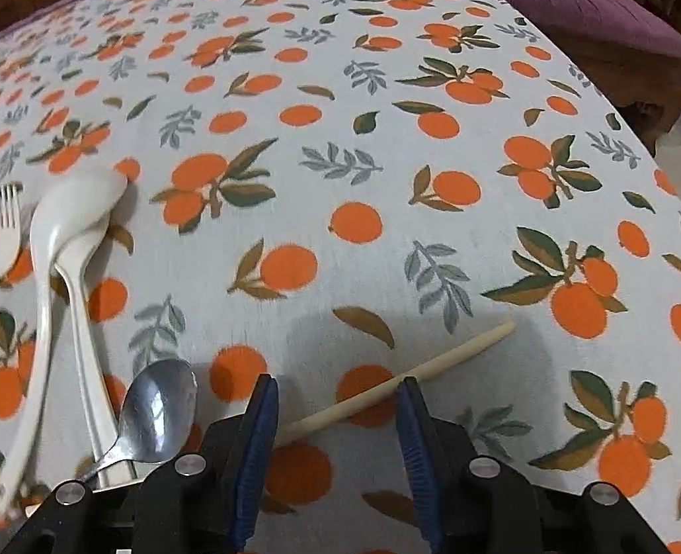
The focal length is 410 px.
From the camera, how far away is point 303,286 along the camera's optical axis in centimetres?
15.2

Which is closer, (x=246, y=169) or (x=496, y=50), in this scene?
(x=246, y=169)

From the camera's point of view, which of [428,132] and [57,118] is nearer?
[428,132]

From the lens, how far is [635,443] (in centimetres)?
11.6

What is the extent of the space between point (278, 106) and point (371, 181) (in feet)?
0.246

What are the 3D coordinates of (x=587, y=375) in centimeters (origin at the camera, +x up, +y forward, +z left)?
(-3.7, 13.1, -9.4)

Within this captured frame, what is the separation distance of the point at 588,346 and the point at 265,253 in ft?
0.439

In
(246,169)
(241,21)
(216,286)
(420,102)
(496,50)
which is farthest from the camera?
(241,21)

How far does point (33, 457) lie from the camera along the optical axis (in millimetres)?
116

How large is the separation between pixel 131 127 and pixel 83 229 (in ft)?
0.296

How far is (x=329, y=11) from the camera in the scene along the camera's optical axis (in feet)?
0.897

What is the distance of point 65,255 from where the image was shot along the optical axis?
146 millimetres

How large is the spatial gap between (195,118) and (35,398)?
0.164m

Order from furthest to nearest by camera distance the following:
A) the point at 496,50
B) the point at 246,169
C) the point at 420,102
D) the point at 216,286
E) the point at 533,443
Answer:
the point at 496,50
the point at 420,102
the point at 246,169
the point at 216,286
the point at 533,443

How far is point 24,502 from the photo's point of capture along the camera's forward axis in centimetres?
10.6

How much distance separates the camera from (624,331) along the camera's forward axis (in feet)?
0.457

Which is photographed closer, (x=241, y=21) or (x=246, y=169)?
(x=246, y=169)

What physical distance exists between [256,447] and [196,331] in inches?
2.72

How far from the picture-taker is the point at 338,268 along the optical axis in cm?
15.6

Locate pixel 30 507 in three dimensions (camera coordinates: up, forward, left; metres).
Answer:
(-0.089, 0.104, 0.121)

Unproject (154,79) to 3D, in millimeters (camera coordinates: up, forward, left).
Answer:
(136, 234, 126)

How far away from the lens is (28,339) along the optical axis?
14.1 cm
